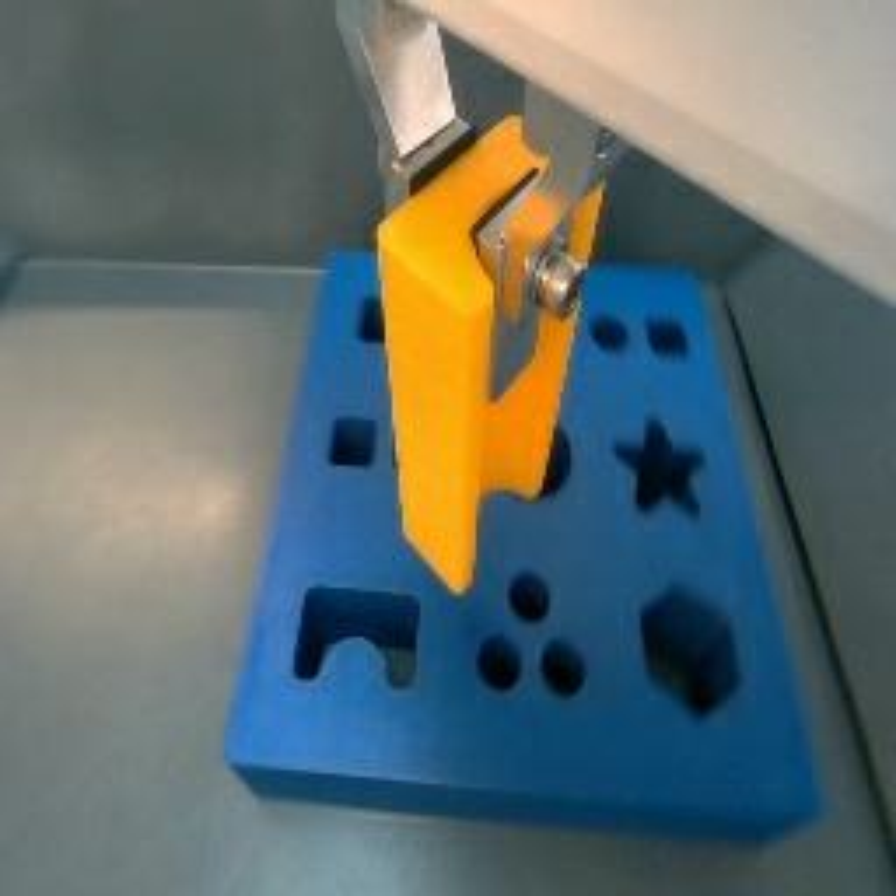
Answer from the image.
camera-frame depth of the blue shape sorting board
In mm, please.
About 230mm from the camera.

